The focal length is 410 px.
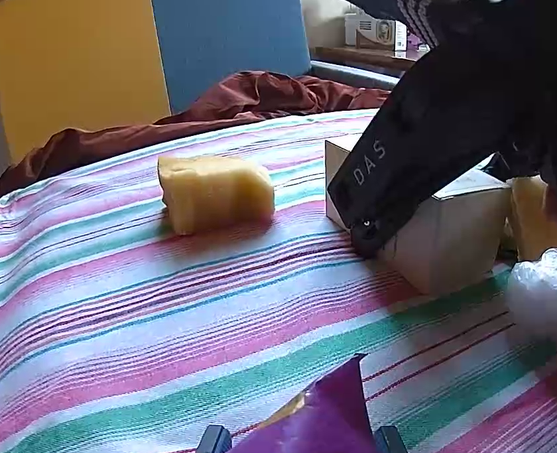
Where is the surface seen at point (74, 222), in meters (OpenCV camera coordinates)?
(-0.150, -0.010, 0.276)

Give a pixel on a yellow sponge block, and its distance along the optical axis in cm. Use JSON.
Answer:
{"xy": [213, 191], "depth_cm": 23.5}

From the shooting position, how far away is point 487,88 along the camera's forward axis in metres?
0.094

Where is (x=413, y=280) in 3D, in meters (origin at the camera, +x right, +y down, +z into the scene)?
(0.065, 0.024, 0.188)

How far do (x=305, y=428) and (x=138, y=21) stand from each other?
0.967 meters

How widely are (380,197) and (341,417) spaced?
0.077m

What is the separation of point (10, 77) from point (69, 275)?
80.0 centimetres

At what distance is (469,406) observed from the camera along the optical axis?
0.405 feet

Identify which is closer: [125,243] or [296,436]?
[296,436]

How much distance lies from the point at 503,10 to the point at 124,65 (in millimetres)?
904

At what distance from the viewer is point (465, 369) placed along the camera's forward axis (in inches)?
5.47

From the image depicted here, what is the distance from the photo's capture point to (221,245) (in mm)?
228

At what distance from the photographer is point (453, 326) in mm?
161

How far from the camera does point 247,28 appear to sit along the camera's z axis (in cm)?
92.5

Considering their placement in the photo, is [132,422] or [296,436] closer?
[296,436]

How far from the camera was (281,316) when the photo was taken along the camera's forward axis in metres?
0.173

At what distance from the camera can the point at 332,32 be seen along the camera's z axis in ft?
4.376

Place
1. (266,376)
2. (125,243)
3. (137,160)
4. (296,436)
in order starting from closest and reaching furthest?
(296,436)
(266,376)
(125,243)
(137,160)
